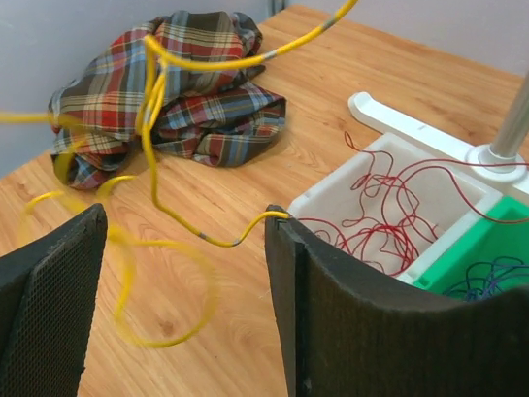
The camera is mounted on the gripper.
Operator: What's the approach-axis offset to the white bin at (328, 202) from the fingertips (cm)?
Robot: 15.7
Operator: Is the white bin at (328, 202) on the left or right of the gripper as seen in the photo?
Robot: right
